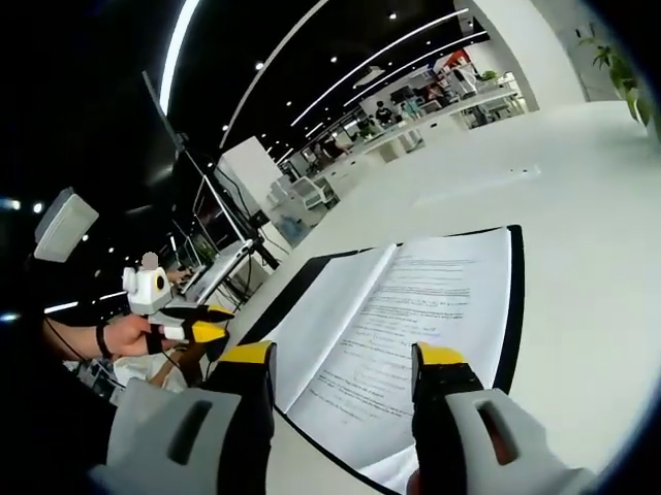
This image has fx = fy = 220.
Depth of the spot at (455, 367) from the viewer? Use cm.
Approximately 7.6 centimeters.
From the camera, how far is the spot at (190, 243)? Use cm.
About 128.7 centimeters from the camera.
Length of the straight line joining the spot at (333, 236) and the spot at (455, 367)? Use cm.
Around 55.9 centimeters, point to point.
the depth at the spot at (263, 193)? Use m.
Roughly 4.226 meters.
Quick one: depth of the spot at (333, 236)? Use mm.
The depth is 622 millimeters.
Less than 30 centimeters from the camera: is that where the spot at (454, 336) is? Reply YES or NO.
YES
